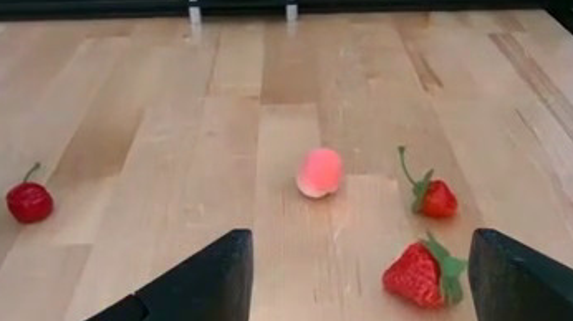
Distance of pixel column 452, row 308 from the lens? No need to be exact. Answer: 27cm
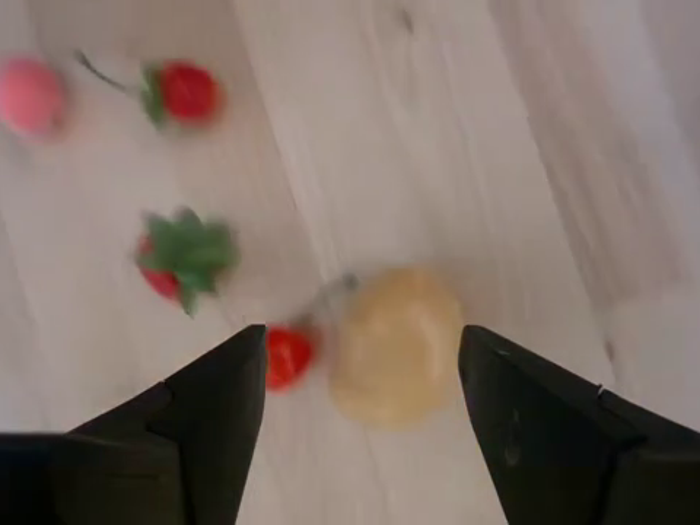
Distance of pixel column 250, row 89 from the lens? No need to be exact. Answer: 20cm
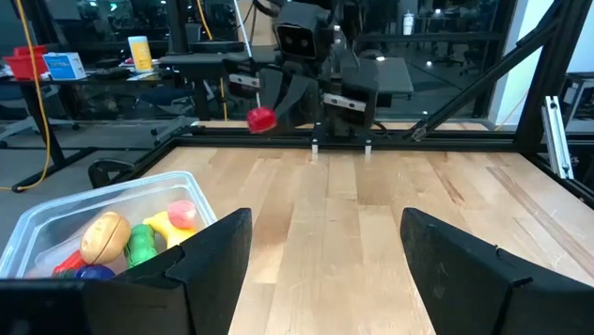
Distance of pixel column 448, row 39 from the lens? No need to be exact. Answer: 318cm
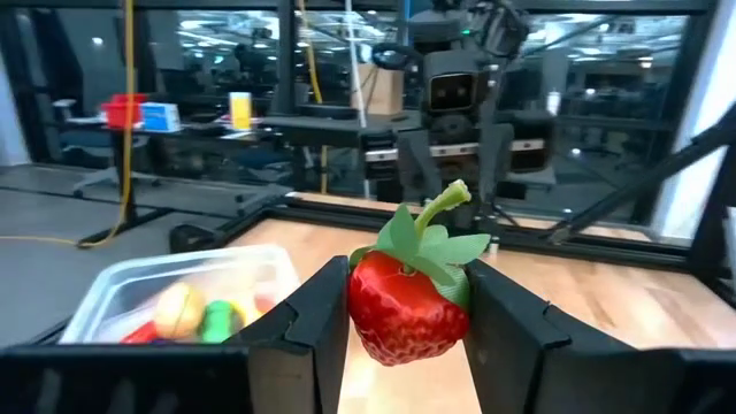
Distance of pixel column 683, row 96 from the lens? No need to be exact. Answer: 283cm
